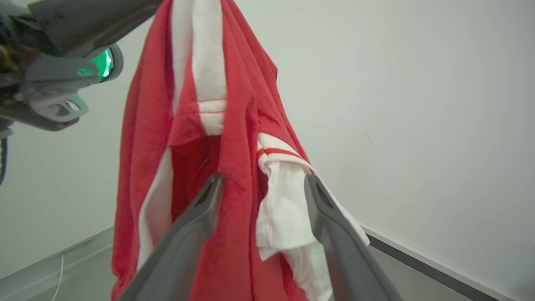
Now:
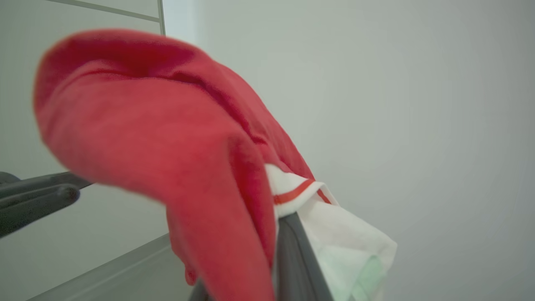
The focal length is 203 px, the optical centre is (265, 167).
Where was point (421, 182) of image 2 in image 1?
[488, 118]
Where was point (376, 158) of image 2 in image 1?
[436, 93]
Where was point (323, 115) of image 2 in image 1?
[375, 47]
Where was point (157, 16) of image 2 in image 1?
out of view
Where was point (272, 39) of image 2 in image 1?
out of view
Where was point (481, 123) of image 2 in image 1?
out of view
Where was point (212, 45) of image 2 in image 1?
out of view
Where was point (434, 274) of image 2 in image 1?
[490, 219]
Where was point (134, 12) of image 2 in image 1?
out of view
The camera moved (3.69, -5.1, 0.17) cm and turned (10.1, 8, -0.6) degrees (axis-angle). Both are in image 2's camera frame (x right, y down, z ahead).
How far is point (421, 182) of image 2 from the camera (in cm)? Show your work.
In image 1: (488, 118)
Lens distortion: too large to triangulate
Depth ≈ 41.9 cm
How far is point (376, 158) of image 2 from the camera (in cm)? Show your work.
In image 1: (436, 93)
Lens distortion: too large to triangulate
Depth ≈ 46.8 cm
